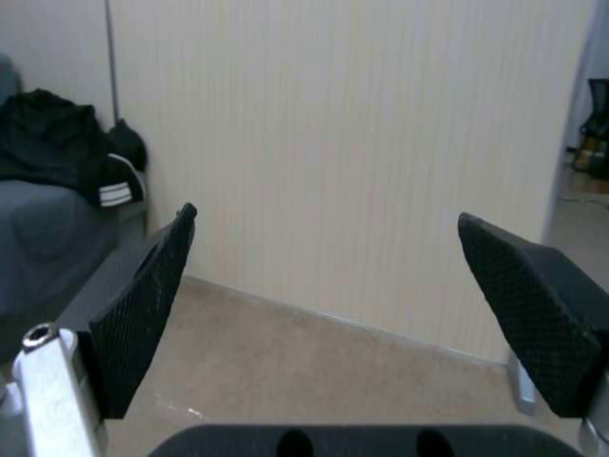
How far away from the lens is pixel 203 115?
0.979m

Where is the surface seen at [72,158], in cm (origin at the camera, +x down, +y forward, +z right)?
(-16.2, 93.2, -70.2)

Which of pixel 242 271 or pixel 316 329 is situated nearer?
pixel 316 329

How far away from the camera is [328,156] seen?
885mm

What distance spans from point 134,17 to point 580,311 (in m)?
1.213

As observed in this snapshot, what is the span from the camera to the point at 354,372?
2.616 ft

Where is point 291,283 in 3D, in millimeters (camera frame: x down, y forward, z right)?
(128, 1001, -43)

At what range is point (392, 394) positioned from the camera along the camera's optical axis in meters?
0.740

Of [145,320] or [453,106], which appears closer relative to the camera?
[145,320]

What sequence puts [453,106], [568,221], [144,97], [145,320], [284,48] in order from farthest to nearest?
1. [568,221]
2. [144,97]
3. [284,48]
4. [453,106]
5. [145,320]

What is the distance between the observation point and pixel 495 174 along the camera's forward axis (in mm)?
765

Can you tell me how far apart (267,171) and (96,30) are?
693mm

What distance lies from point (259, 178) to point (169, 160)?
333 mm

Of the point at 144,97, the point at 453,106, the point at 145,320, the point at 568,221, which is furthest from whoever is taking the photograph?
the point at 568,221

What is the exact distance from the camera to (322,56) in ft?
2.747

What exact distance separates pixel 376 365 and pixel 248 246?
0.482 meters

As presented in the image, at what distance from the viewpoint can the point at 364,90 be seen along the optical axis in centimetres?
82.3

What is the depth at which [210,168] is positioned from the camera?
3.315ft

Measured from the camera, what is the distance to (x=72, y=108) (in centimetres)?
106.1

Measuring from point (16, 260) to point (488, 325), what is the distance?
1.169 metres

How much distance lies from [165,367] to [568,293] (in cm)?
84.0

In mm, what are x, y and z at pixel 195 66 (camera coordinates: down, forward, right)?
(-379, 955, -338)

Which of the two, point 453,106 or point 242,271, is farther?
point 242,271
